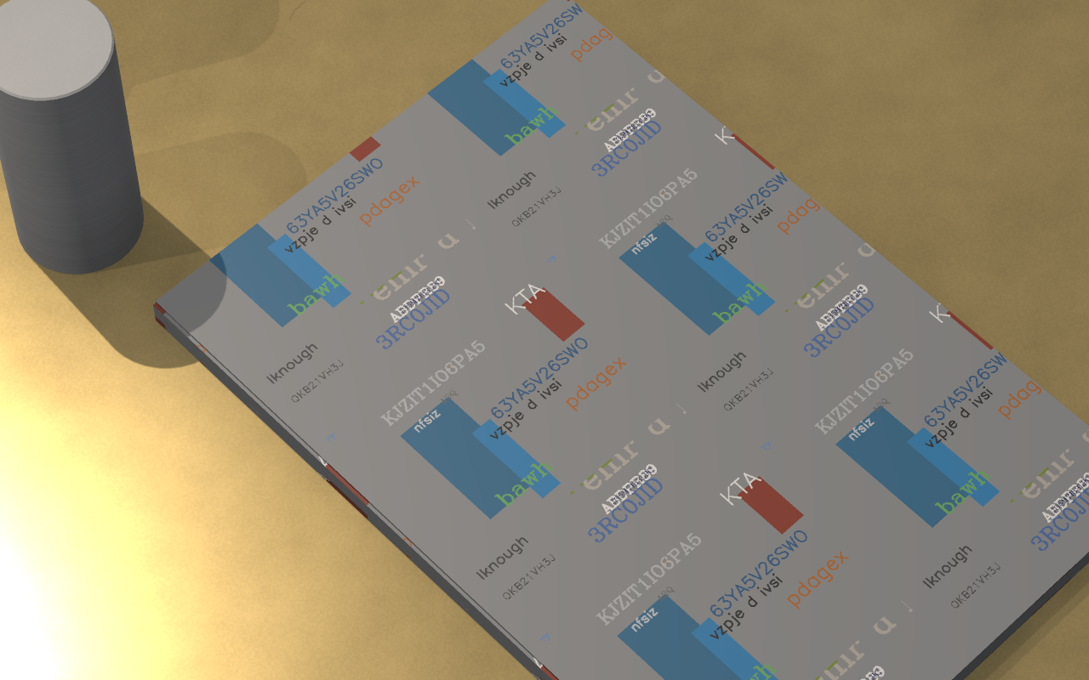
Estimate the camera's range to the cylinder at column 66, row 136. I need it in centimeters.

about 89.4 centimeters

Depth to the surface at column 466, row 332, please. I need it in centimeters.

about 93.3 centimeters

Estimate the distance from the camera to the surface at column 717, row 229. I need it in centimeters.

about 95.3 centimeters

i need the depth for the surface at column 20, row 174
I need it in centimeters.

about 91.4 centimeters

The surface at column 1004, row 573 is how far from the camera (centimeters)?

about 89.4 centimeters

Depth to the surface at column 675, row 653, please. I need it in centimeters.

about 88.0 centimeters

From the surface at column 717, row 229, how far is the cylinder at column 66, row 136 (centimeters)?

about 19.4 centimeters

